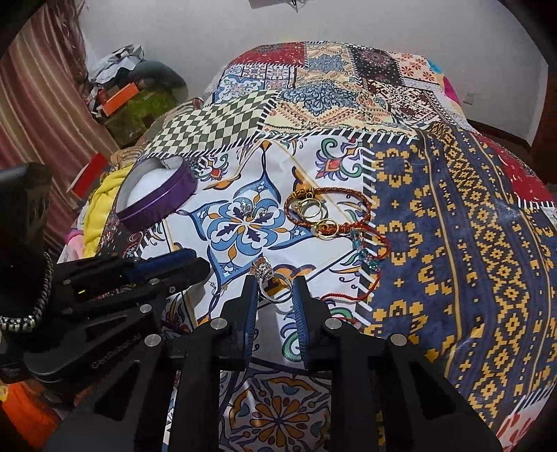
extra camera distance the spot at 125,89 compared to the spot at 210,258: 77.4 cm
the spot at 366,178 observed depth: 17.1 cm
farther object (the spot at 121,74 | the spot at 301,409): the spot at 121,74
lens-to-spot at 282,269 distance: 15.0 cm
